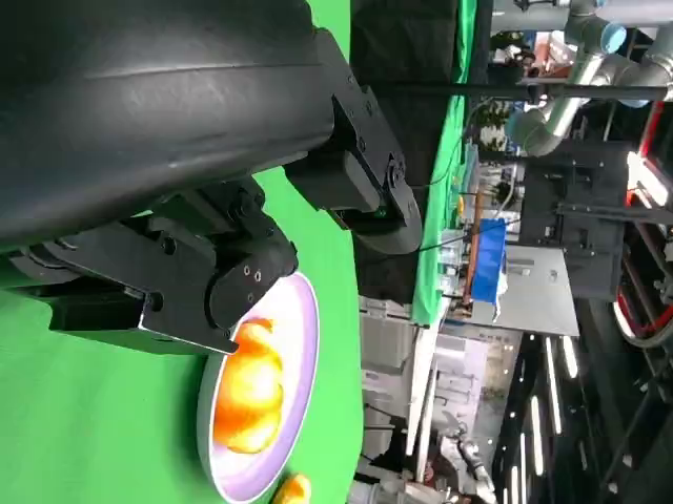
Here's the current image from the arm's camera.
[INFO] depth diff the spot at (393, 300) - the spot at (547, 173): -1.18 m.
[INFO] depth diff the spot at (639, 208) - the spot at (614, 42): 0.95 m.
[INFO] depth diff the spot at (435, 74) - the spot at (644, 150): -3.70 m.
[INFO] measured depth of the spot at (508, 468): 5.82 m.
